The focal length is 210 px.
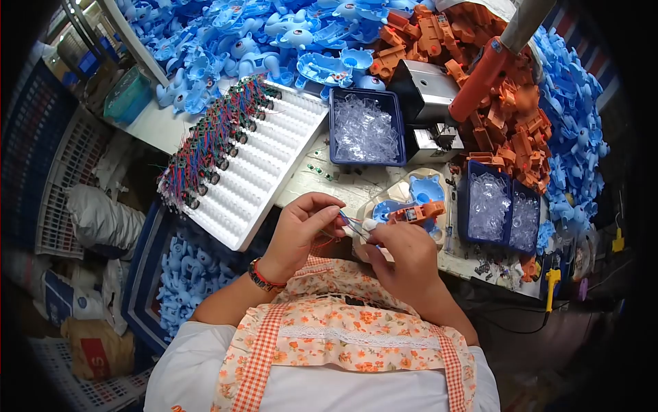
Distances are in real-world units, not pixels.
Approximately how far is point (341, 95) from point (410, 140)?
0.543 ft

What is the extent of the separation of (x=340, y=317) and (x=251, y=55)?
1.946 ft

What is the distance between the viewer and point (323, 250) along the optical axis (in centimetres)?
46.5

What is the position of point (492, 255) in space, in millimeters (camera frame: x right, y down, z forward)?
(413, 135, 356)

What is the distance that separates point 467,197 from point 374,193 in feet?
0.630

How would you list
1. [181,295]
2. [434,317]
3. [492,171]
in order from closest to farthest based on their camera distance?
[434,317] < [492,171] < [181,295]

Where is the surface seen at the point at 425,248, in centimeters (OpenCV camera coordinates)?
(12.1, 5.6, 21.1)

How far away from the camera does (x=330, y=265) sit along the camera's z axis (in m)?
0.434

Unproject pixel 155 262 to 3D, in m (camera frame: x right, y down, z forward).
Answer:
(-0.788, 0.310, 0.765)

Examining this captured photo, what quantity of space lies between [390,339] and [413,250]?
106mm

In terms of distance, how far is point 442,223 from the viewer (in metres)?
0.334

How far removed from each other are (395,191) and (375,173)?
0.080 m

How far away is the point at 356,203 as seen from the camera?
0.396 meters

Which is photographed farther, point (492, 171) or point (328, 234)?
point (492, 171)

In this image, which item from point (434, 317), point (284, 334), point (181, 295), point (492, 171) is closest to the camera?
point (284, 334)

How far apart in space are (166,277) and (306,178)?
2.731ft

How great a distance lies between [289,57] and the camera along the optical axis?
1.529ft

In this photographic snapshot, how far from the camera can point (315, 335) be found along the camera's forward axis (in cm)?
18.7

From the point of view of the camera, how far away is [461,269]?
35.4cm

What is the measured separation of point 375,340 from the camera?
189 millimetres

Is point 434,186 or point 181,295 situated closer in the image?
point 434,186

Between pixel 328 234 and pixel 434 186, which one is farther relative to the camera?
pixel 434 186

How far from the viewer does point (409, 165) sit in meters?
0.421
